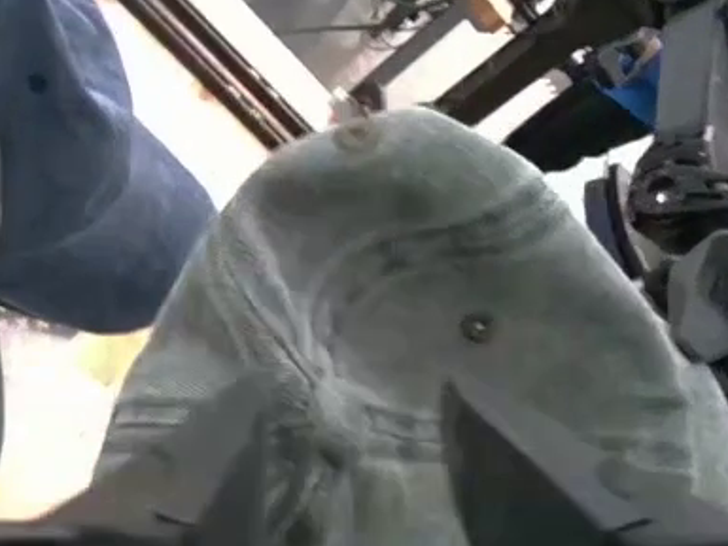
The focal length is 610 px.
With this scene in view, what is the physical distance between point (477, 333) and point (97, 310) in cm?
26.3

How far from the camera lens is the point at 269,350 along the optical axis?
124 millimetres

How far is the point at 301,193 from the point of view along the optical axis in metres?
0.129

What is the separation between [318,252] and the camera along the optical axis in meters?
0.134

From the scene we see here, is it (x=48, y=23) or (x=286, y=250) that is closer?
(x=286, y=250)

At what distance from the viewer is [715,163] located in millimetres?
426

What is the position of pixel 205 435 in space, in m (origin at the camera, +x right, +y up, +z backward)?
(-0.020, -0.021, -0.076)

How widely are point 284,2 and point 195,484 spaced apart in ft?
8.372

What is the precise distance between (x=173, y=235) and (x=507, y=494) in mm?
321

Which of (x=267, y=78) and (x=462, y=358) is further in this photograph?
(x=267, y=78)

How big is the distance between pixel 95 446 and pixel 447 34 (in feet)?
4.828

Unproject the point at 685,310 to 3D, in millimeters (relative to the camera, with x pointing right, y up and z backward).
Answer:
(136, -17, -274)

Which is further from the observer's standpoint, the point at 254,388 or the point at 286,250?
the point at 286,250

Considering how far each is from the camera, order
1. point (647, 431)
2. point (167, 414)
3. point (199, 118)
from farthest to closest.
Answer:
point (199, 118) → point (647, 431) → point (167, 414)

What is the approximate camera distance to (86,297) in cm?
32.9

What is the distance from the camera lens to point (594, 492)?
0.067 metres

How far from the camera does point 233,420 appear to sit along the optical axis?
0.082 meters

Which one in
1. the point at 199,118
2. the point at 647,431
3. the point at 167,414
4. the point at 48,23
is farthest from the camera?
the point at 199,118

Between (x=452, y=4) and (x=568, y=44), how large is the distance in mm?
1110

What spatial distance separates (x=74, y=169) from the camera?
302 mm

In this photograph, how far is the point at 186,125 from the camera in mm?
680

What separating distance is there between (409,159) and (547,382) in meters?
0.062

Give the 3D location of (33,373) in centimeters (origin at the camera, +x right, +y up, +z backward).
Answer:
(-26.1, -7.9, -45.4)
